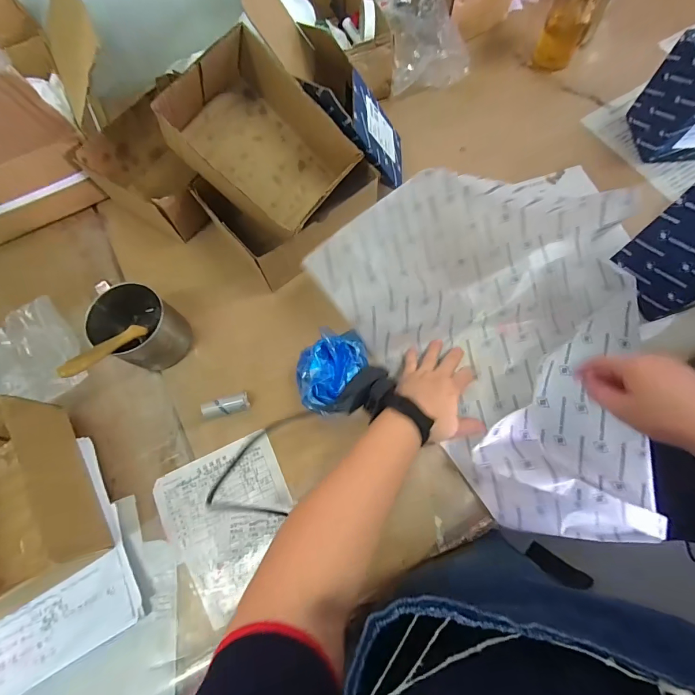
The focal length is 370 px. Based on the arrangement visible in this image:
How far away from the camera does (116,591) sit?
422mm

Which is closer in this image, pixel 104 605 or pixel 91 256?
pixel 104 605

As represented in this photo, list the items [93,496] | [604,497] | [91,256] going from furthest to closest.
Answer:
[91,256]
[93,496]
[604,497]

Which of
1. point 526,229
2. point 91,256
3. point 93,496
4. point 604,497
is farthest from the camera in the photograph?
point 91,256

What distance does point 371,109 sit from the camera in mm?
496

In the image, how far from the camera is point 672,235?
434 mm

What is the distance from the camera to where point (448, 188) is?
1.582 feet

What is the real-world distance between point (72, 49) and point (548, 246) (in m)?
0.68

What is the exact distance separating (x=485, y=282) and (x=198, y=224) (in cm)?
41.2

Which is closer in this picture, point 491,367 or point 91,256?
point 491,367

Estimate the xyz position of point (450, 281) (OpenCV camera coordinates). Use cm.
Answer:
(13.6, -8.7, 48.7)

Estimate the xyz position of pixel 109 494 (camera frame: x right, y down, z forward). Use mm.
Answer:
(-290, 179, 469)

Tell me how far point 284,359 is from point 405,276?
195 mm

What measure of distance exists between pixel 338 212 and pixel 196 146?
202 millimetres

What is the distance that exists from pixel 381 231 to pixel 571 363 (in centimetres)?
28.0

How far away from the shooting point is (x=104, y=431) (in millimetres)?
489

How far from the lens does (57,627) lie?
0.42m

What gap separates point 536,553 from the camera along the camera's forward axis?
19.88 inches

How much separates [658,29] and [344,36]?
0.72 metres

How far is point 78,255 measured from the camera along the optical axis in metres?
0.56

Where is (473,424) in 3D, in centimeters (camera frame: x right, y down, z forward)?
(15.6, 9.4, 45.9)

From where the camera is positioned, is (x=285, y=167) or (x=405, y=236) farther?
(x=285, y=167)

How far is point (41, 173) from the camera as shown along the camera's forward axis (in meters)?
0.67
